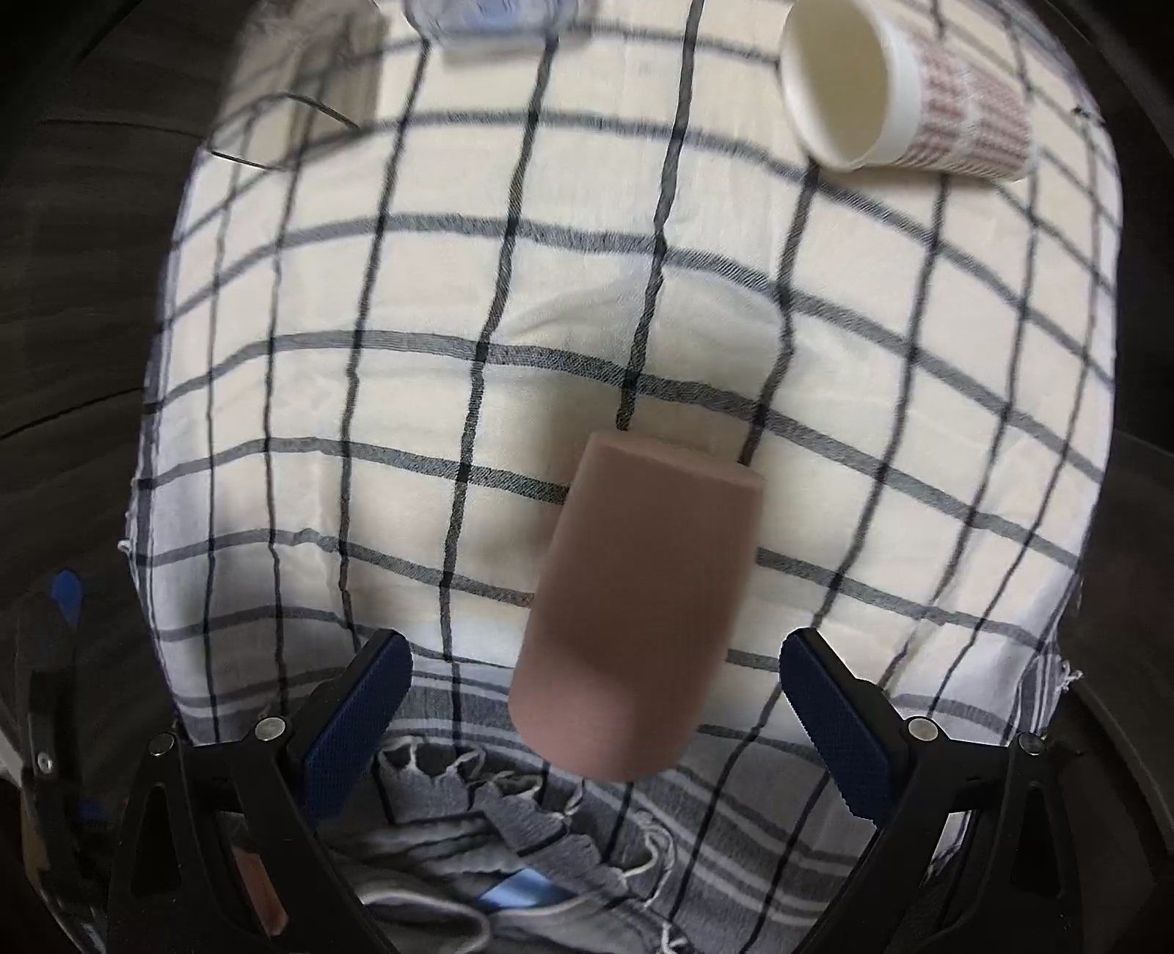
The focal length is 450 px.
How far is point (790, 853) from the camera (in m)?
0.201
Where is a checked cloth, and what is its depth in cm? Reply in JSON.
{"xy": [514, 294], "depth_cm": 15.6}
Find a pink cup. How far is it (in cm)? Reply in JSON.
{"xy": [632, 624], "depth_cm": 12.0}
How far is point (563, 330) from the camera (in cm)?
15.8
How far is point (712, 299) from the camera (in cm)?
14.7
